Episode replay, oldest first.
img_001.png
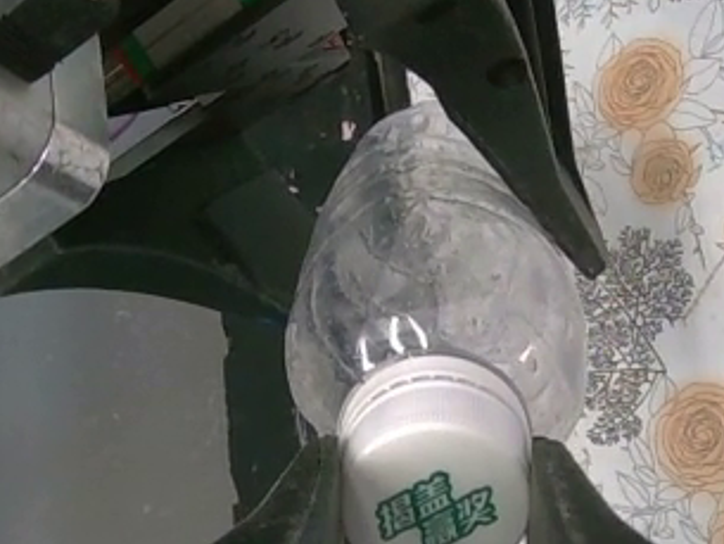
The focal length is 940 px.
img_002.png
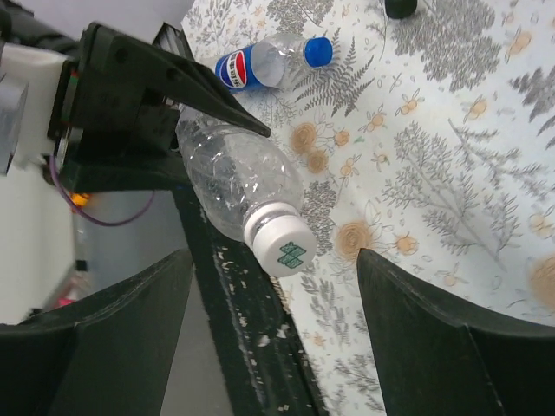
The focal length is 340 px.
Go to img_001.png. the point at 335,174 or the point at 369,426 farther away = point at 335,174
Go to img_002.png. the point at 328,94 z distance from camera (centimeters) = 40
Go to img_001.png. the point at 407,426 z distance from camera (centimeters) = 13
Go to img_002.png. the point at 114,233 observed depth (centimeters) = 74
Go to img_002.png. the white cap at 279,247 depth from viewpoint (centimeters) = 16
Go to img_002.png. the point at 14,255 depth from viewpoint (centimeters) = 201
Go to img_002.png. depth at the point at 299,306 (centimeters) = 38
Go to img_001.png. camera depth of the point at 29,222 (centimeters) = 12
